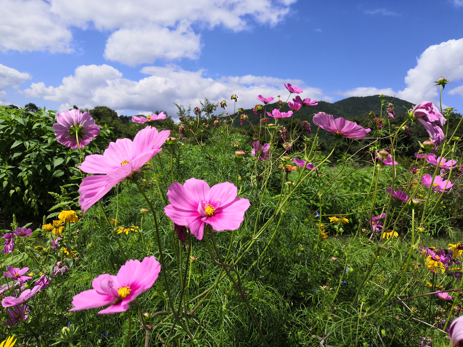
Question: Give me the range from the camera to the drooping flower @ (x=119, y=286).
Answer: about 0.212 m

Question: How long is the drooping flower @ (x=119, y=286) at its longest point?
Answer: about 0.067 m

